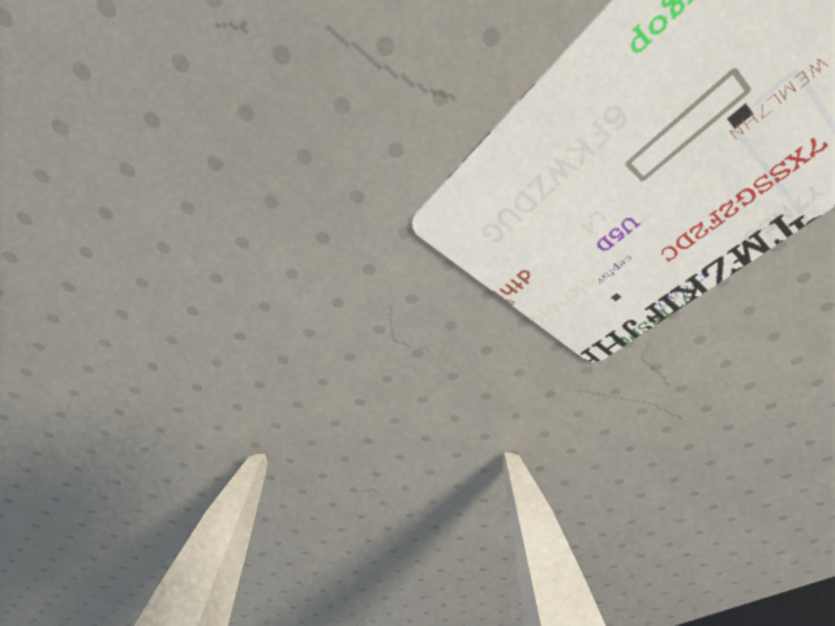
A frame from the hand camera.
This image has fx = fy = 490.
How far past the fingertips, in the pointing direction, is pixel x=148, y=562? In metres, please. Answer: 0.005 m.
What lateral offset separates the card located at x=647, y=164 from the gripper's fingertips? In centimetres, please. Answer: Around 4.6 cm right.
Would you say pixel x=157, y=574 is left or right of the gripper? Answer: From what I can see, left.
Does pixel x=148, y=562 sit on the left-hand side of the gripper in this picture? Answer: Yes
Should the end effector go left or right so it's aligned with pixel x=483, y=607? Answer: Pixel x=483, y=607? right.
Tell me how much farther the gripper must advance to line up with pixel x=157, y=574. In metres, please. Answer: Looks like 0.005 m.
